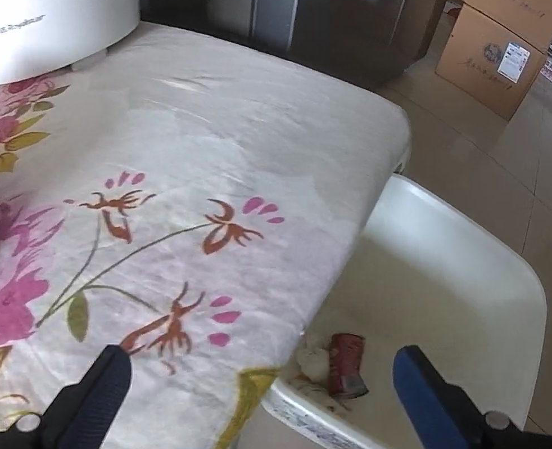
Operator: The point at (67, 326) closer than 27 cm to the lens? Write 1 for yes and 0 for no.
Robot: 1
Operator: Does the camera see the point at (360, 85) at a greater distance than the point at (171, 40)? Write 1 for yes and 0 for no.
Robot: 1
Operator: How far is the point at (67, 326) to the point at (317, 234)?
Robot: 14.3 cm
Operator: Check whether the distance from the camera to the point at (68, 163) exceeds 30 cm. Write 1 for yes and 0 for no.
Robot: 0
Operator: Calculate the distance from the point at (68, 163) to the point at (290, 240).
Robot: 16.2 cm
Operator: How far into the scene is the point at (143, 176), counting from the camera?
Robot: 20.6 cm
